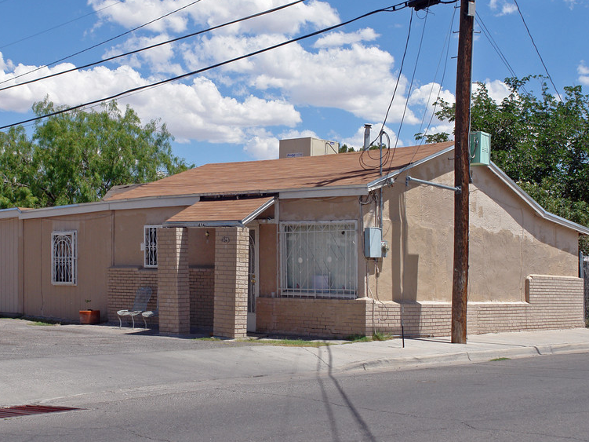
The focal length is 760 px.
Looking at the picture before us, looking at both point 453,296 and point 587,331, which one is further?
point 587,331

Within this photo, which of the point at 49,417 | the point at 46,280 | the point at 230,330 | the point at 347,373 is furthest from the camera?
the point at 46,280

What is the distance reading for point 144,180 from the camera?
44.7m

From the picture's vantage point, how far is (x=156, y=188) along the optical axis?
19.7 m

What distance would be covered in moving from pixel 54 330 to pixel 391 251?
7.66 metres

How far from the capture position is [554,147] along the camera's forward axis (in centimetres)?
2994

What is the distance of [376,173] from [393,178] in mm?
483

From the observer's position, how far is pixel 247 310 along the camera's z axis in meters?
15.8

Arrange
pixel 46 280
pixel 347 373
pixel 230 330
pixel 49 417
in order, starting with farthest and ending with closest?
pixel 46 280 → pixel 230 330 → pixel 347 373 → pixel 49 417

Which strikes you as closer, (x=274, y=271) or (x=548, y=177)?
(x=274, y=271)

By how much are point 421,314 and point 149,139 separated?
107 ft

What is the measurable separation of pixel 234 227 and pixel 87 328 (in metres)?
4.82

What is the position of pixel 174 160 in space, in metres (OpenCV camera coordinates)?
(-7.50, -3.77, 47.01)

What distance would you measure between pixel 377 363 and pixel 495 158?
1903 centimetres

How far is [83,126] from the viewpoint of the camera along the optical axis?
43994mm

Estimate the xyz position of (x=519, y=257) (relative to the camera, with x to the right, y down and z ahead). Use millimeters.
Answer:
(5543, 908, 19209)

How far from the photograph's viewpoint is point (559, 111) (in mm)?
31216

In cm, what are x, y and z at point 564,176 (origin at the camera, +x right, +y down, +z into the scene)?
(1028, -171, 2979)

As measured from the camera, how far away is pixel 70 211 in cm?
1915

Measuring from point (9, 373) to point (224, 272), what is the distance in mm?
5352

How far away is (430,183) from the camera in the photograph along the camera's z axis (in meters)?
15.8

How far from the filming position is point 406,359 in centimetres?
1299

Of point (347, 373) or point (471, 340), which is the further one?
point (471, 340)
